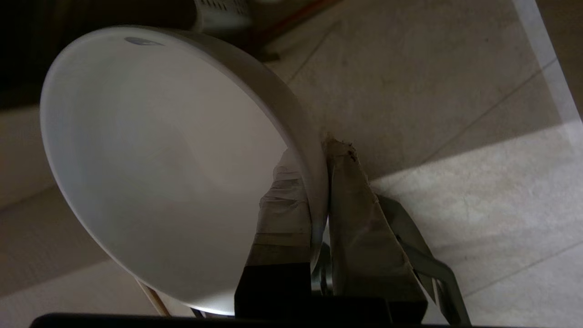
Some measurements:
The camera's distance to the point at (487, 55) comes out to 51 cm.
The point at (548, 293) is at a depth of 64 cm.
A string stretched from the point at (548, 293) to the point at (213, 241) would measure 82 cm.
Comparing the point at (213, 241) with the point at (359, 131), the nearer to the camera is the point at (213, 241).
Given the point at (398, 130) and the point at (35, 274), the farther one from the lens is the point at (35, 274).
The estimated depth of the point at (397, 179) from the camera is 65 cm.
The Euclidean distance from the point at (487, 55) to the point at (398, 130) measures 20 cm.
